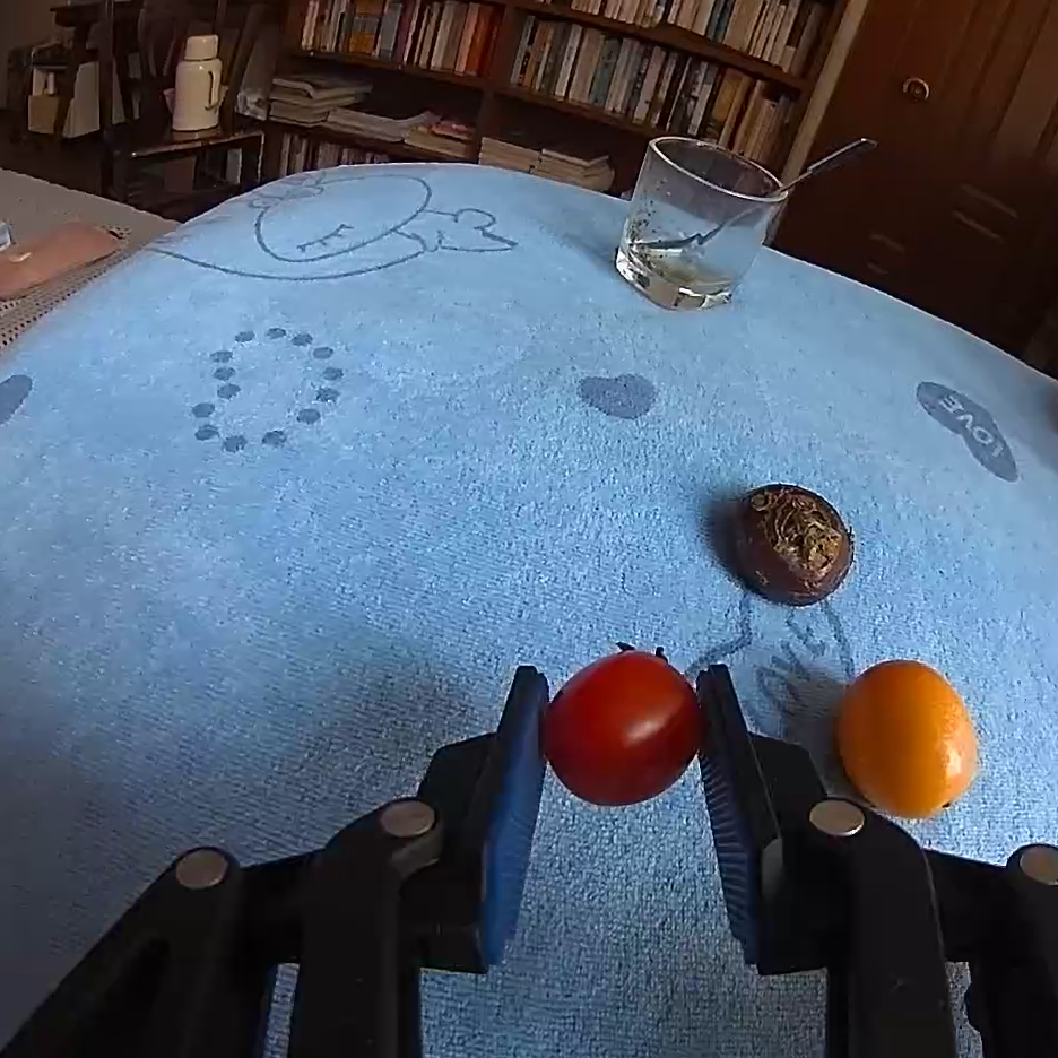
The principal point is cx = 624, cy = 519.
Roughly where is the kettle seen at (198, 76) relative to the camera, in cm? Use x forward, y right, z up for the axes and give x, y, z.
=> (119.3, -101.3, 103.0)
